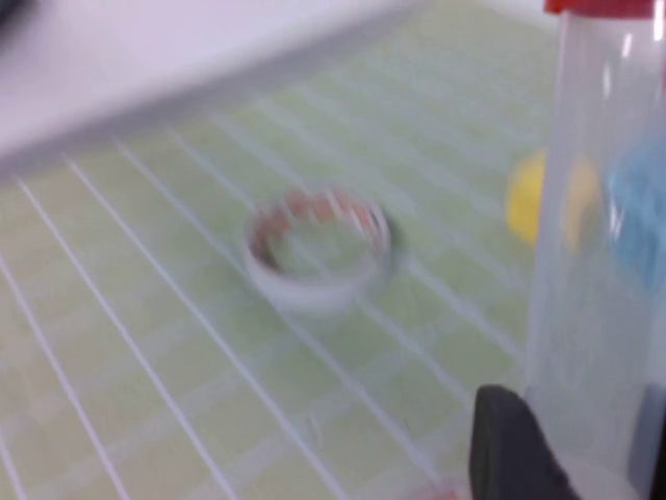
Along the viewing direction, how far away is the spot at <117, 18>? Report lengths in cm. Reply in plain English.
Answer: The camera is separated from the spot at <117, 18> by 69.3 cm.
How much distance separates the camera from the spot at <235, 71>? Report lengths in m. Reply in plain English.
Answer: The camera is separated from the spot at <235, 71> by 0.586 m.
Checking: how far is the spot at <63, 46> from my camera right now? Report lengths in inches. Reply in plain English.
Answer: Seen from the camera, the spot at <63, 46> lies at a depth of 25.4 in.
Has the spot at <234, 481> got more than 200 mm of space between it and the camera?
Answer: yes
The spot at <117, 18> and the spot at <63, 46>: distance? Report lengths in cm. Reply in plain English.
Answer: The distance separating the spot at <117, 18> and the spot at <63, 46> is roughly 7.8 cm.
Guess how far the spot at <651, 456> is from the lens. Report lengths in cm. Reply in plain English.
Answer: The spot at <651, 456> lies at roughly 10.9 cm from the camera.
